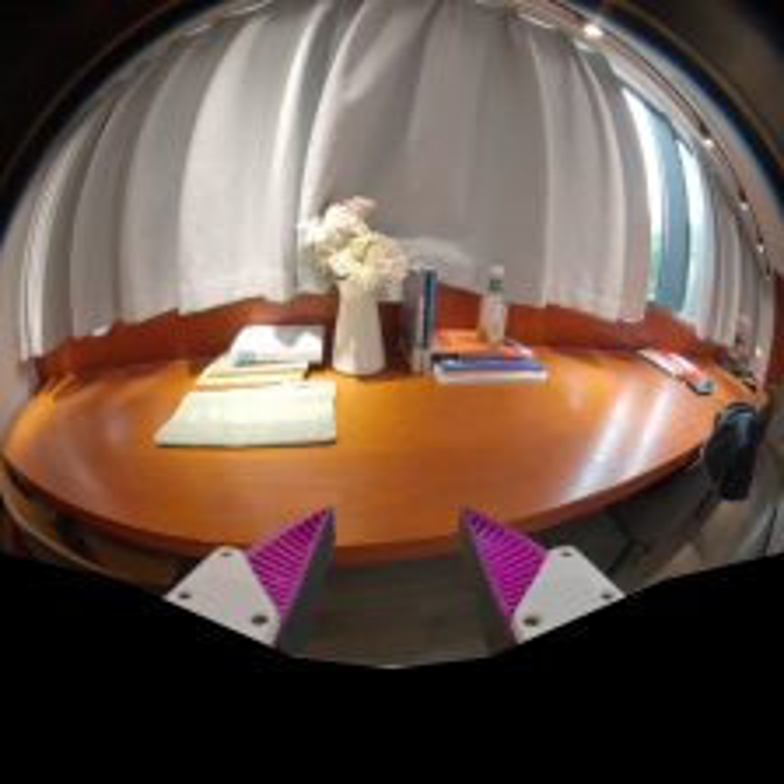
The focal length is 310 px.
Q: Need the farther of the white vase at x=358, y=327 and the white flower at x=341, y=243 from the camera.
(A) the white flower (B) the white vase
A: B
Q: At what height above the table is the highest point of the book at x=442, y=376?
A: 0.7 in
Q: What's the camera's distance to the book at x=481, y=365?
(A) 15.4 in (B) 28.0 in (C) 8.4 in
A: B
